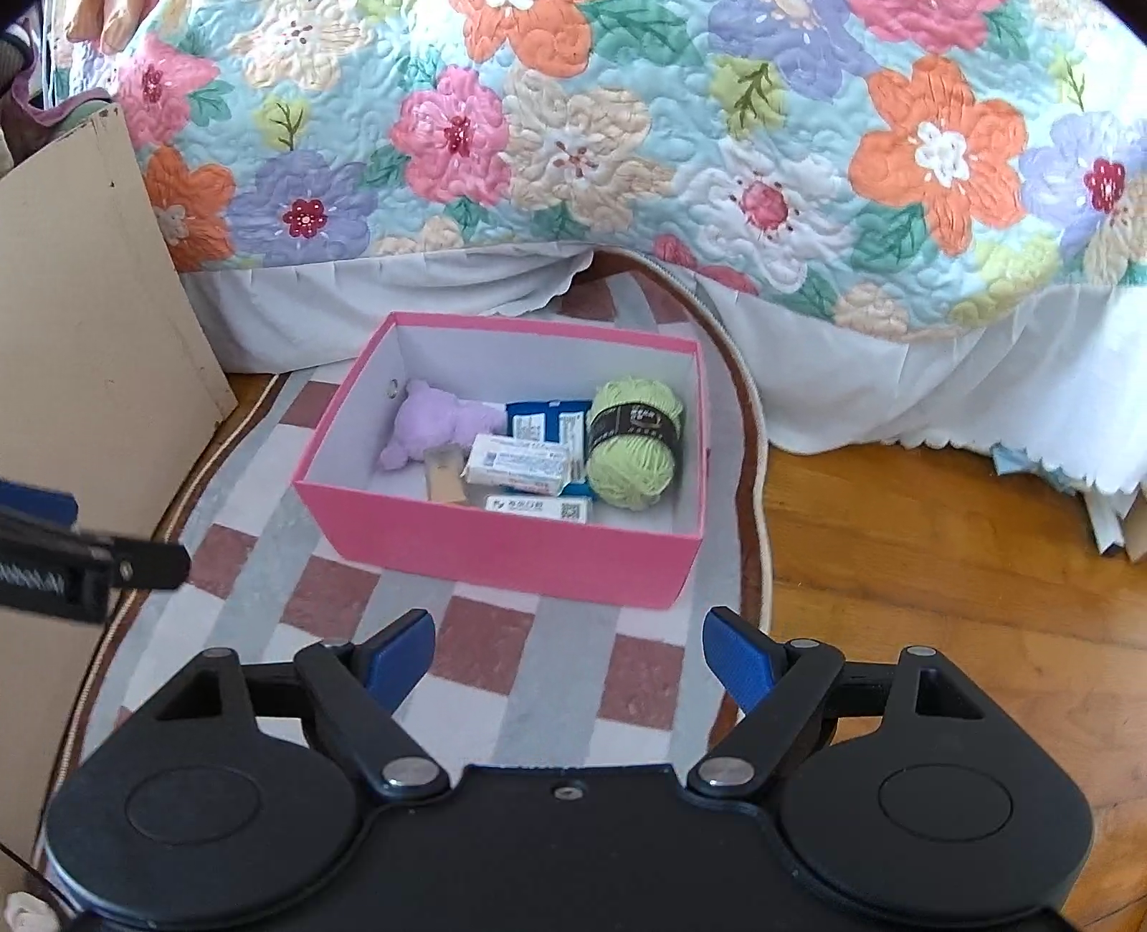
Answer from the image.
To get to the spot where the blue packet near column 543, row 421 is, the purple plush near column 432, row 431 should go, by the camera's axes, 10 centimeters right, 1 centimeter up and 3 centimeters forward.
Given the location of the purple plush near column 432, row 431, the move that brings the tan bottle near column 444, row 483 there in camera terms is 2 centimeters left, 5 centimeters up and 3 centimeters forward.
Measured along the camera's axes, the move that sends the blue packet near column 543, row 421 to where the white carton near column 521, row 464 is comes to 1 centimeter left, 4 centimeters down and 7 centimeters back.
